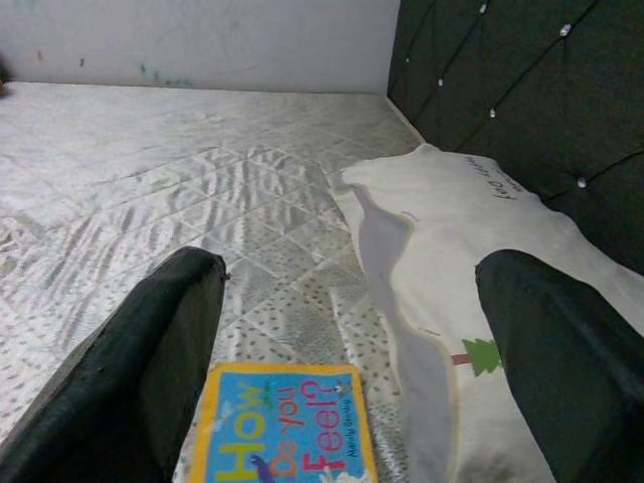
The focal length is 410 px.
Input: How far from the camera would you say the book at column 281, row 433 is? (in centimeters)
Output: 45.4 centimetres
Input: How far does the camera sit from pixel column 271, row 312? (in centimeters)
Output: 60.3 centimetres
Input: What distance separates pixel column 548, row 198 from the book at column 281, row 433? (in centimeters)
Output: 57.2 centimetres
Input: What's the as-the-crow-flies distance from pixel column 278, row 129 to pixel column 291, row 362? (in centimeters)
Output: 80.0 centimetres
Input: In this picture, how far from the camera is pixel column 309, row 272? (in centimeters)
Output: 68.7 centimetres
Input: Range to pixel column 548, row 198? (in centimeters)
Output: 70.1 centimetres
